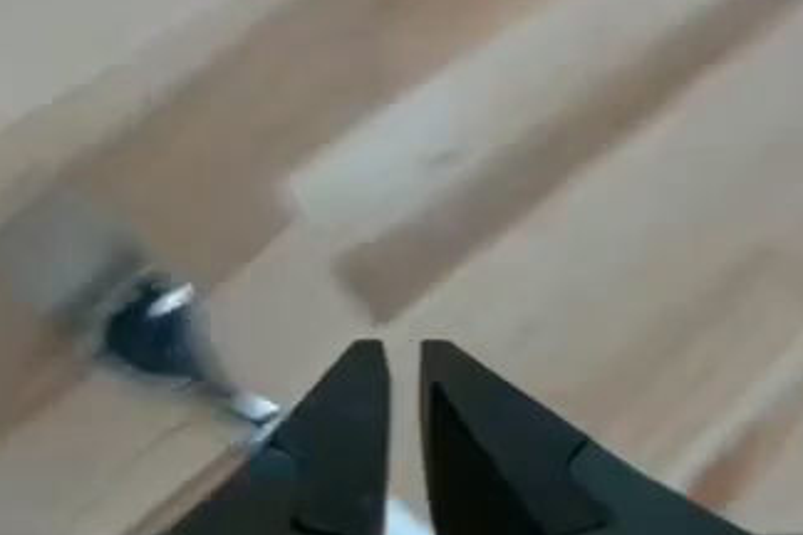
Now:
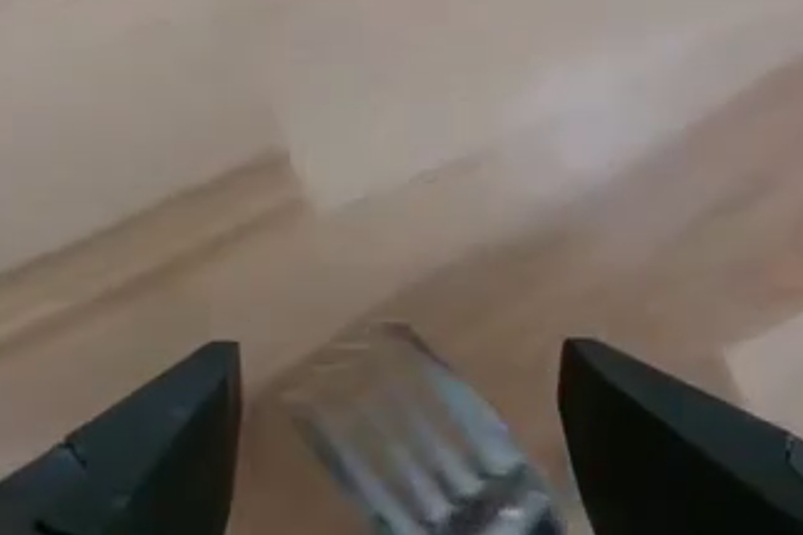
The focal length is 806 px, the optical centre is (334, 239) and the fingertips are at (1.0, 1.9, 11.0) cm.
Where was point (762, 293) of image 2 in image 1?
[293, 141]
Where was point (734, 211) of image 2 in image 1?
[265, 95]
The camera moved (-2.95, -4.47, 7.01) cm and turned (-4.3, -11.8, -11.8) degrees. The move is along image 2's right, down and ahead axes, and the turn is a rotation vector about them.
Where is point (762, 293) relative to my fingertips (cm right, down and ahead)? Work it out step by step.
Same point in image 1: (293, 141)
Lens distortion: small
Corrected for the turn = (293, 141) rotated by (4.3, 11.8, 11.8) degrees = (487, 88)
Shift in x = 487 − 762 = -275 px
Pixels from centre = 487 − 334 = 153 px
Depth = (focal length × move right − pixels from centre × move ahead) ÷ shift = (806 × (-2.95) − 153 × 7.01) ÷ (-275) = (-2377.7 − 1072.53) ÷ (-275) = -3450.23 ÷ (-275) = 12.5 cm
Right of the camera = (x − centre x) × depth ÷ focal length = (762 − 334) × 12.5 ÷ 806 = 6.6 cm
Down from the camera = (y − centre y) × depth ÷ focal length = (293 − 239) × 12.5 ÷ 806 = 0.8 cm
Offset = (right, down, depth) − fingertips = (6.6, 0.8, 12.5) − (1.0, 1.9, 11.0) = (5.6, -1.1, 1.5) cm
Is that point where the fingertips would close? no
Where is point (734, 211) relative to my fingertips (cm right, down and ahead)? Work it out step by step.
Same point in image 1: (265, 95)
Lens distortion: small
Corrected for the turn = (265, 95) rotated by (4.3, 11.8, 11.8) degrees = (469, 36)
Shift in x = 469 − 734 = -265 px
Pixels from centre = 469 − 334 = 135 px
Depth = (focal length × move right − pixels from centre × move ahead) ÷ shift = (806 × (-2.95) − 135 × 7.01) ÷ (-265) = (-2377.7 − 946.35) ÷ (-265) = -3324.05 ÷ (-265) = 12.5 cm
Right of the camera = (x − centre x) × depth ÷ focal length = (734 − 334) × 12.5 ÷ 806 = 6.2 cm
Down from the camera = (y − centre y) × depth ÷ focal length = (211 − 239) × 12.5 ÷ 806 = -0.4 cm
Offset = (right, down, depth) − fingertips = (6.2, -0.4, 12.5) − (1.0, 1.9, 11.0) = (5.2, -2.3, 1.5) cm
Is that point where the fingertips would close? no
